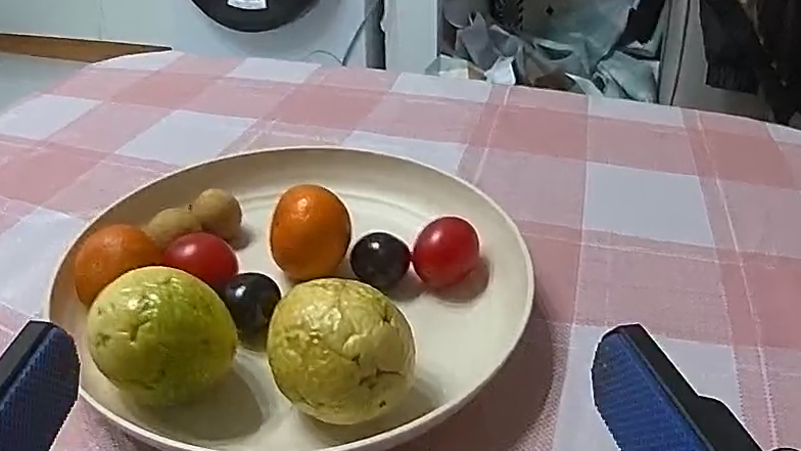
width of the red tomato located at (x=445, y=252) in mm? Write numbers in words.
thirty-one millimetres
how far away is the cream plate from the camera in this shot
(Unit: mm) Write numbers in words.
two hundred thirty-one millimetres
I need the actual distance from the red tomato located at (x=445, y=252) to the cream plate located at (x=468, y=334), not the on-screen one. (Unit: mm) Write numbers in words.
thirty-seven millimetres
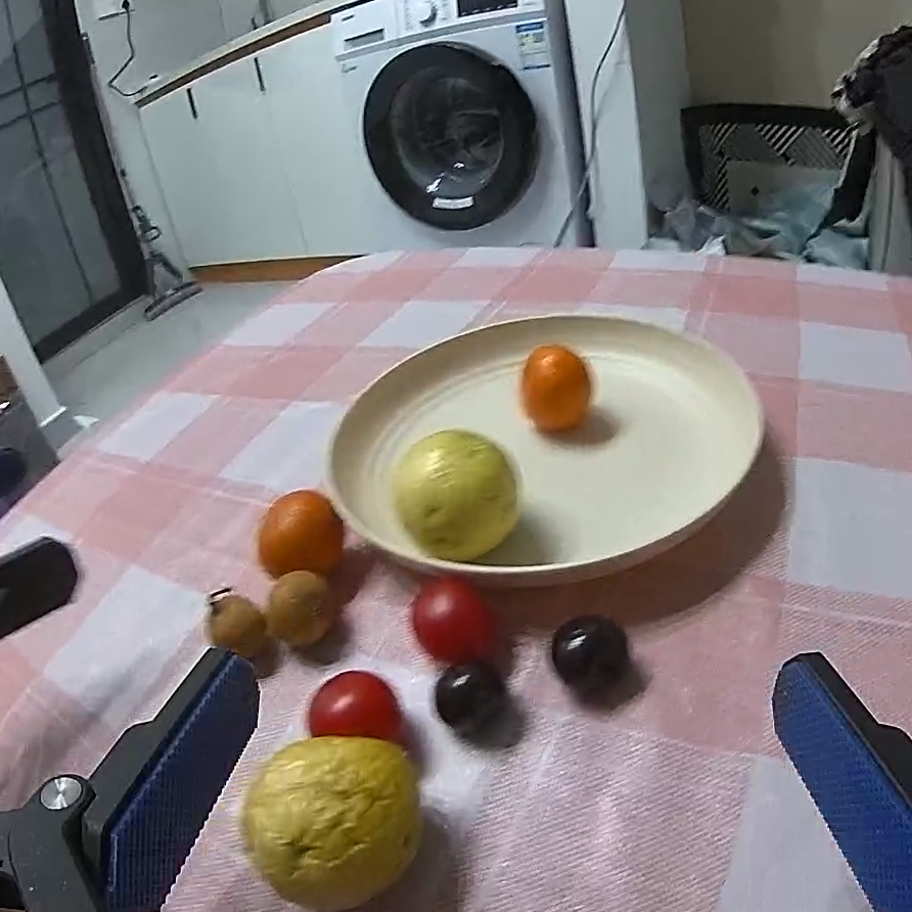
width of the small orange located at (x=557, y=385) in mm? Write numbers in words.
thirty-three millimetres
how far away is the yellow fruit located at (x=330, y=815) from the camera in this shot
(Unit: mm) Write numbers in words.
one hundred thirty millimetres
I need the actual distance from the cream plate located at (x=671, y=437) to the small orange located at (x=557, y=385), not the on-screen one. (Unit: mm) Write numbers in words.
fifty-eight millimetres
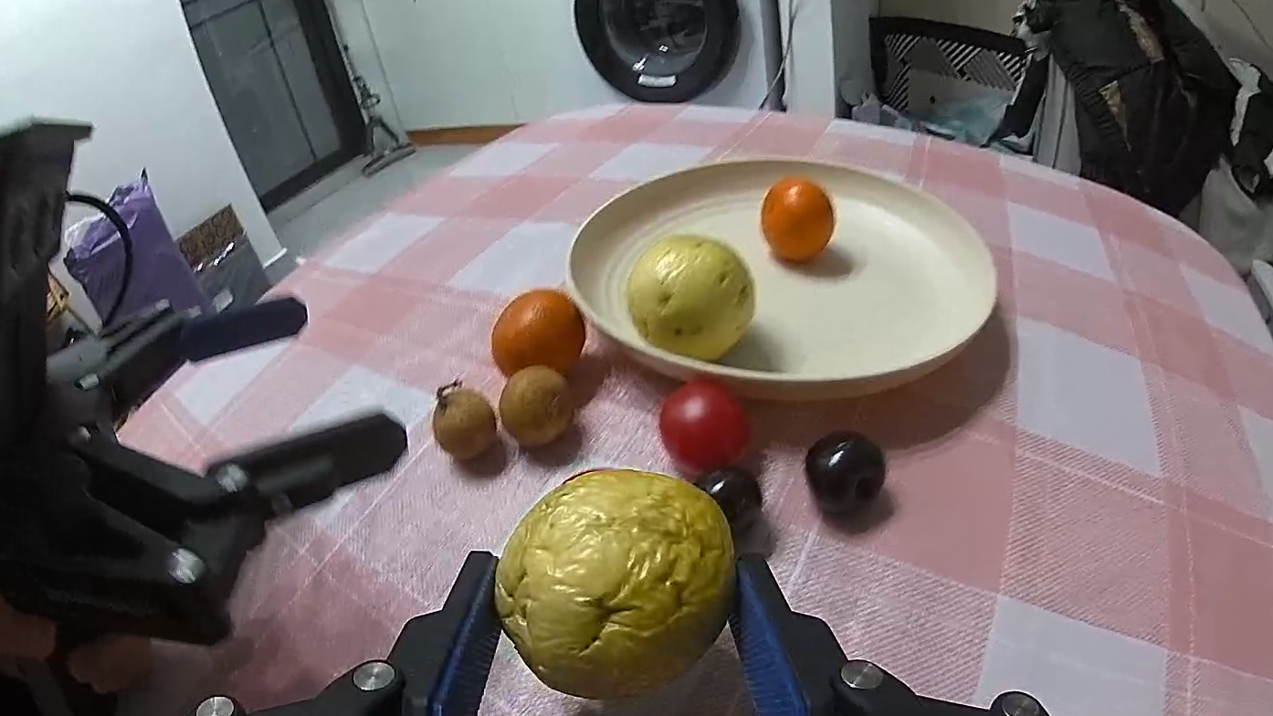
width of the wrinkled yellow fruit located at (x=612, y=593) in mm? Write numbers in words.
forty-five millimetres
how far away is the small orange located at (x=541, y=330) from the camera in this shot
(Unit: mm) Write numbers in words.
two hundred nine millimetres
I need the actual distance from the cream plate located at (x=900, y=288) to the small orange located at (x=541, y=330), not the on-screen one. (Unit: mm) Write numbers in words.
one hundred sixty-four millimetres
